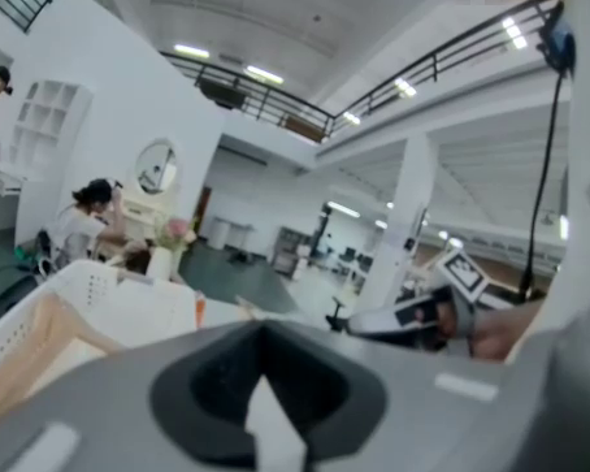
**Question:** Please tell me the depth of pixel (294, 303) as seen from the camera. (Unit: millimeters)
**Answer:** around 3071 millimeters

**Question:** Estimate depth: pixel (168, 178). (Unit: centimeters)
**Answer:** around 176 centimeters

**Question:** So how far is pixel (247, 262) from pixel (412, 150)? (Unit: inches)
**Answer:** around 140 inches

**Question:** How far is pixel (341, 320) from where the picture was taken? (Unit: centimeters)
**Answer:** around 242 centimeters

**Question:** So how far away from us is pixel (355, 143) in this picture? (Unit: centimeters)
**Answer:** around 263 centimeters

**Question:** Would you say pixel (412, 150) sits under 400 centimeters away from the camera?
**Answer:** yes

